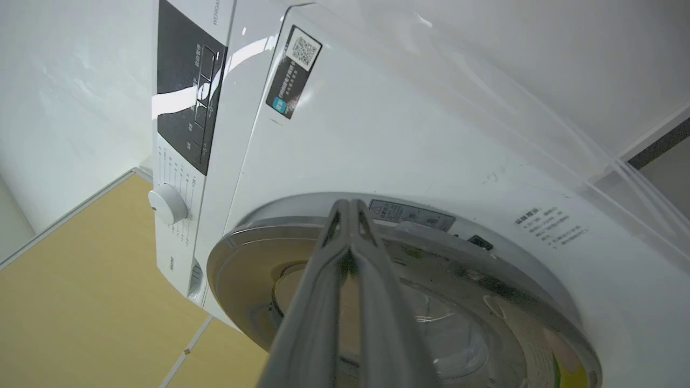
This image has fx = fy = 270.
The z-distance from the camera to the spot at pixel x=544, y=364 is 246 millimetres.
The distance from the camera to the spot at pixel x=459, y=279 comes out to 200 millimetres.
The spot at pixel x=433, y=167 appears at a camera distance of 206 millimetres.
